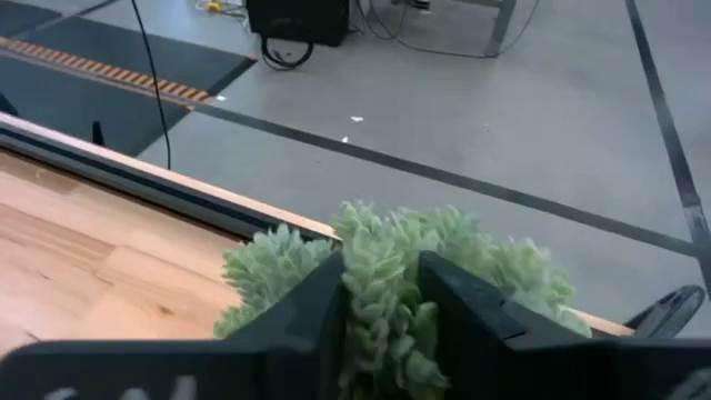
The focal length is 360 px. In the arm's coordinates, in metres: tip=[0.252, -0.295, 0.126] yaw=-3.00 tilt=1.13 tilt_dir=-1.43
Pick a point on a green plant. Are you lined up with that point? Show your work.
Green plant: pixel (383, 272)
Going straight down, the gripper lands at: (388, 263)
Error right in the picture ~ -0.002 m
Error up in the picture ~ -0.008 m
Picture right, in the arm's axes = (cos(yaw), sin(yaw)) = (cos(-3.00), sin(-3.00)) = (-0.990, -0.141)
Picture up, in the arm's axes = (-sin(yaw), cos(yaw)) = (0.141, -0.990)
Move = error right * picture right + error up * picture up = -0.002 * (-0.990, -0.141) + (-0.008) * (0.141, -0.990) = (0.001, 0.008) m
Goal = tip + move = (0.252, -0.295) + (0.001, 0.008) = (0.253, -0.287) m
Distance to move = sqrt(0.001**2 + 0.008**2) = 0.008 m
Lined up (within 0.02 m)? 0.008 < 0.02, so yes
